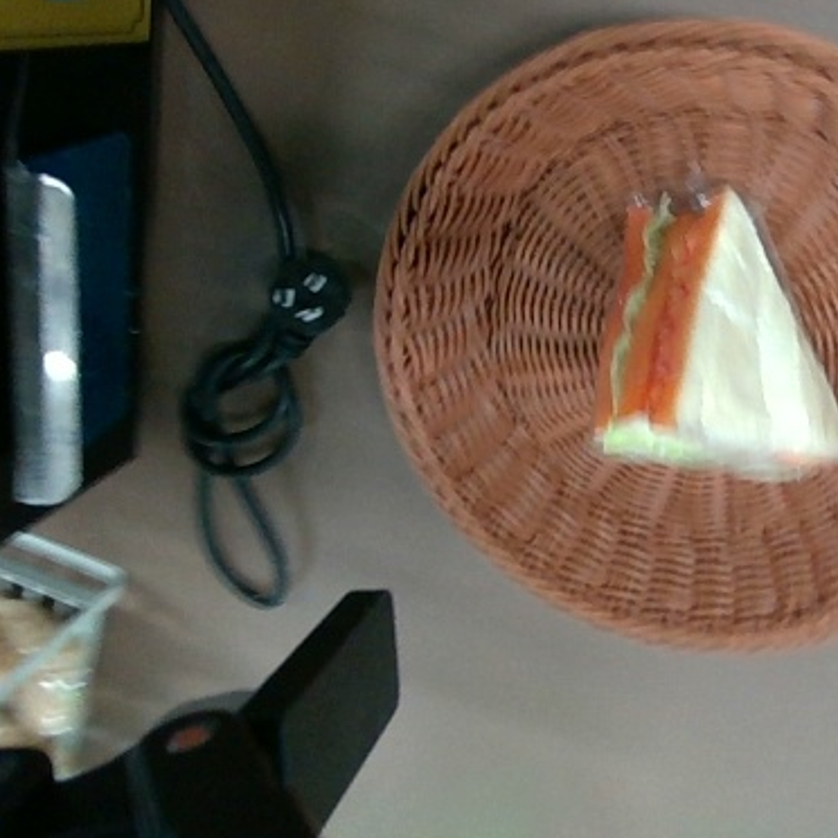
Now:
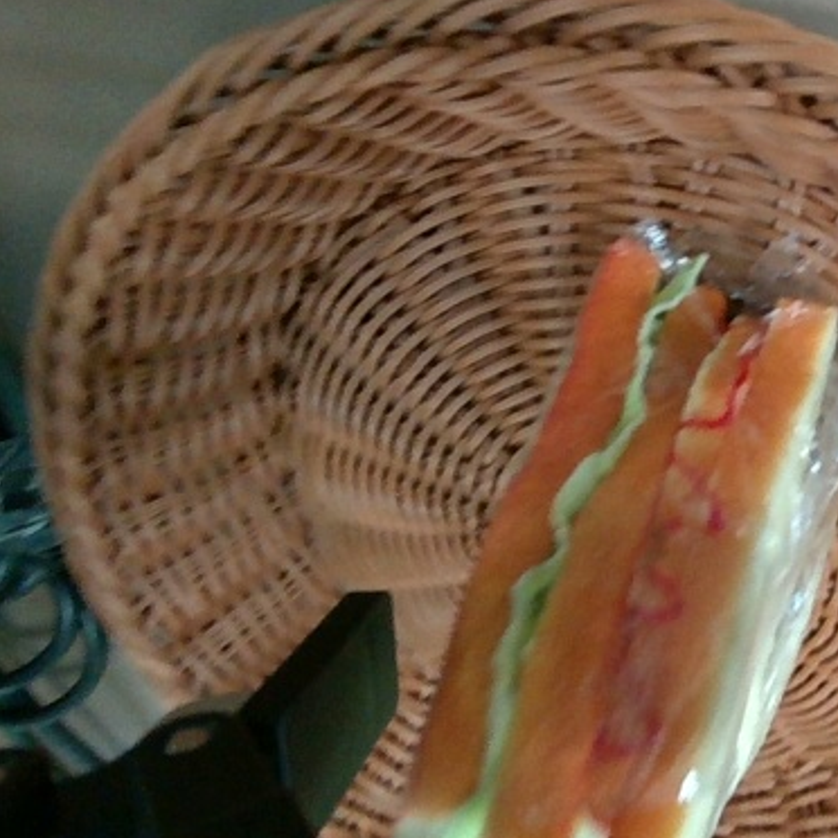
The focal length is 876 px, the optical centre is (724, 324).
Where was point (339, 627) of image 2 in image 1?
on the gripper
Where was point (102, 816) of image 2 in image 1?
on the gripper
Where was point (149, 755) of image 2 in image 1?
on the gripper
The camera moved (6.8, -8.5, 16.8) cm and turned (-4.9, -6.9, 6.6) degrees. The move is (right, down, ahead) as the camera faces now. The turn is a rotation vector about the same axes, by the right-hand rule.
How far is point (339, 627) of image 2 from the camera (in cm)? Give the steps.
Same point in image 1: it moves with the camera, so can't triangulate
Depth by eye ≈ 13.2 cm
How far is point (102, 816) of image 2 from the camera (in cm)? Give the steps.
Same point in image 1: it moves with the camera, so can't triangulate
Depth by eye ≈ 9.8 cm
